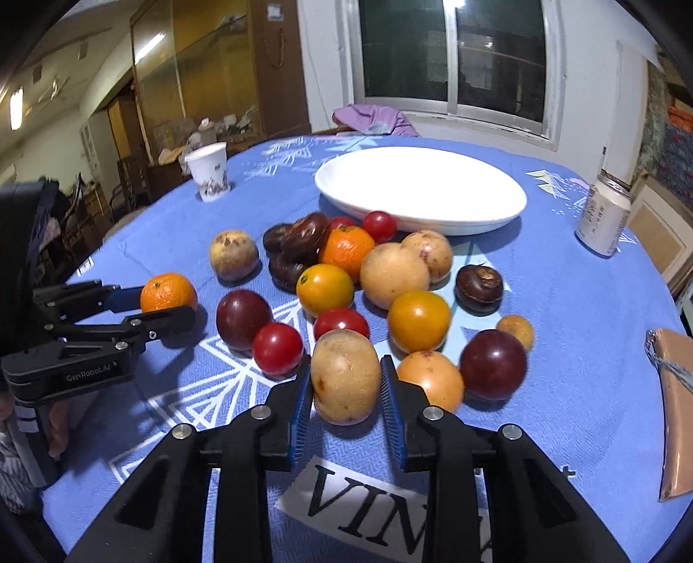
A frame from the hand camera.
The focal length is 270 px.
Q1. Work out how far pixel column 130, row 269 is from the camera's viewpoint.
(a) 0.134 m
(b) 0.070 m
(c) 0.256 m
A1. c

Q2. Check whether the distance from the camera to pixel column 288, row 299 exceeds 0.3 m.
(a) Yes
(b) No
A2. b

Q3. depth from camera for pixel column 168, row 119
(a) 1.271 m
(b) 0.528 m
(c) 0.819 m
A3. a

